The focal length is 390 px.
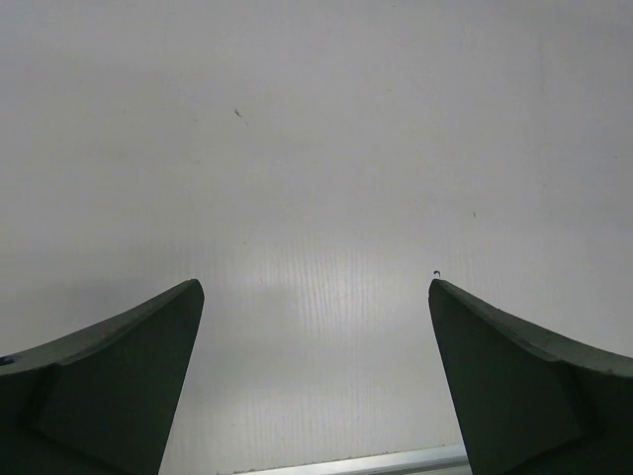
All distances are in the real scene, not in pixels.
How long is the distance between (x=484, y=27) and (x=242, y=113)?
0.846ft

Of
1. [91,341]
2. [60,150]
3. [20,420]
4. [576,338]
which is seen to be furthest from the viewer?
[576,338]

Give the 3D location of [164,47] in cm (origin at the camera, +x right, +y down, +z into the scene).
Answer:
(-11.2, -15.9, 30.1)

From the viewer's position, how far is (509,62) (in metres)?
0.37

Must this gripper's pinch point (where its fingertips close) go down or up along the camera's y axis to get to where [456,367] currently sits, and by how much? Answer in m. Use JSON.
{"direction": "down", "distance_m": 0.020}

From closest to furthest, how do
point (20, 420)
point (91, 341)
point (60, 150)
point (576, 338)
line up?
point (20, 420)
point (91, 341)
point (60, 150)
point (576, 338)

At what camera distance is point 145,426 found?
10.2cm

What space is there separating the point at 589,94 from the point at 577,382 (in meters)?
0.45

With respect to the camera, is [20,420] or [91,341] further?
[91,341]

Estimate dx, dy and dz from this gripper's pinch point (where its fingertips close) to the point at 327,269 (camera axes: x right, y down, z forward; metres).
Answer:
(0.019, 0.000, 0.160)

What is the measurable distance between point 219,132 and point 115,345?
0.806ft

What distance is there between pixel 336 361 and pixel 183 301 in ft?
0.66

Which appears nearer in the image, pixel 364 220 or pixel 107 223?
pixel 107 223

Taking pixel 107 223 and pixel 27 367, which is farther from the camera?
pixel 107 223

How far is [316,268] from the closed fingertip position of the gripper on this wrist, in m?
0.16

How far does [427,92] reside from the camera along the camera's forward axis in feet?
1.13

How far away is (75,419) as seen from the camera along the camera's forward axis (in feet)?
0.24

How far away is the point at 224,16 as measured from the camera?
313 mm

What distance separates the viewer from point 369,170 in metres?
0.33

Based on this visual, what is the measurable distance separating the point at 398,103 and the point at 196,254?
218 mm

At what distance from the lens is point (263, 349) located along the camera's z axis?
294mm

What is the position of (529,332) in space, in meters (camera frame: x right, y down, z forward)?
(0.053, 0.020, 0.089)

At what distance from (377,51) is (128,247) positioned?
26.8cm

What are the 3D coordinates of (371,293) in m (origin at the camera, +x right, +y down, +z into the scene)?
(0.053, 0.037, 0.315)

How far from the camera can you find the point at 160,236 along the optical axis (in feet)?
0.94

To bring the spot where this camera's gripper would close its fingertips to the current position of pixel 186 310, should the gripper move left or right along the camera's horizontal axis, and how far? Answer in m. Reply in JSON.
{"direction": "left", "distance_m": 0.039}

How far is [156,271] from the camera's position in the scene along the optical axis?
11.13 inches
